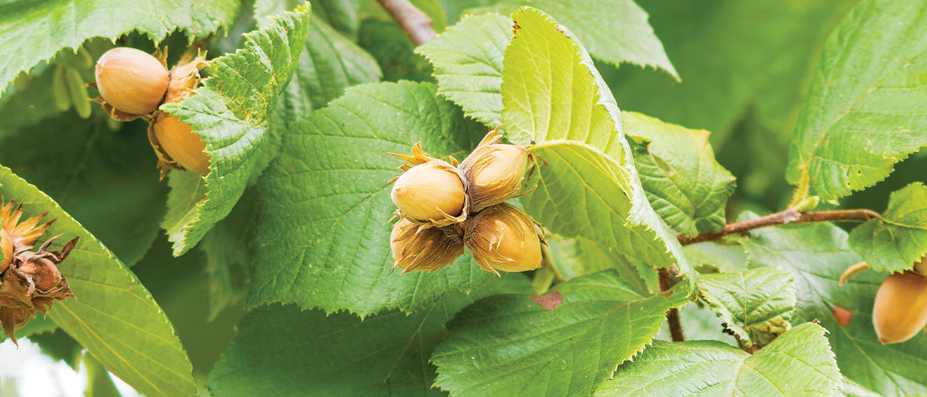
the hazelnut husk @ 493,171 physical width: 1.9 centimeters
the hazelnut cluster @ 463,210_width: 3.2 centimeters
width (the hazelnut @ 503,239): 1.7 centimeters
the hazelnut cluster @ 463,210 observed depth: 20.9 centimeters
